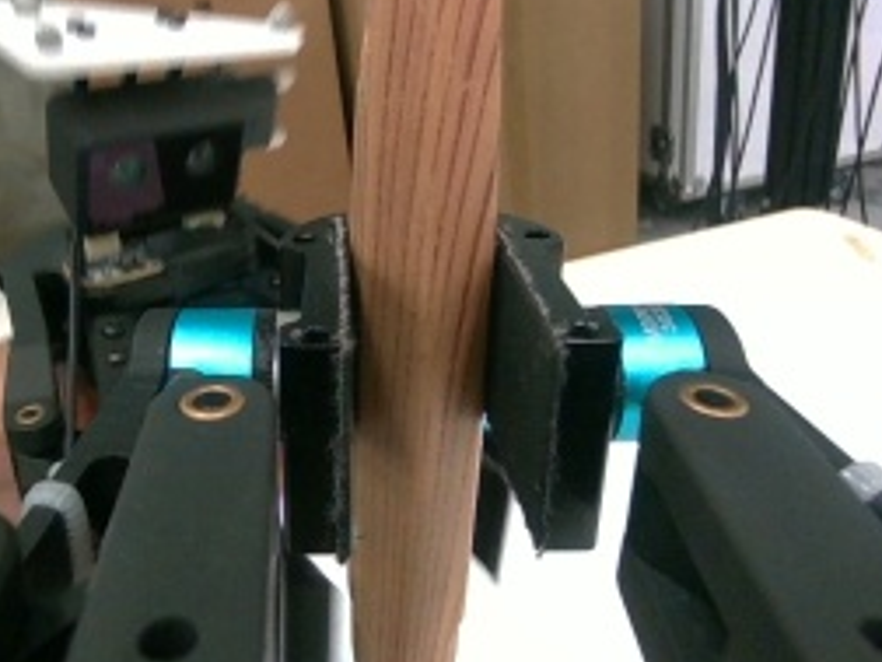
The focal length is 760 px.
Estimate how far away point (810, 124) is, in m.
1.315
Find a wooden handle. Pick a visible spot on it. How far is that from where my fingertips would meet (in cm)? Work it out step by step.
Where the fingertips would meet: pixel (397, 295), depth ≈ 11.2 cm
Wooden handle: pixel (432, 50), depth ≈ 8.5 cm
Ahead = object depth - fingertip depth = 8.5 - 11.2 = -2.7 cm
Right of the fingertips ≈ 0.2 cm
Down from the fingertips ≈ -2.9 cm
Straight-line distance = √(ahead² + right² + down²) = √((-2.7)² + 0.2² + (-2.9)²) = 4.0 cm
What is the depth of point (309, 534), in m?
0.085
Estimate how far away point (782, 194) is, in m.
1.382
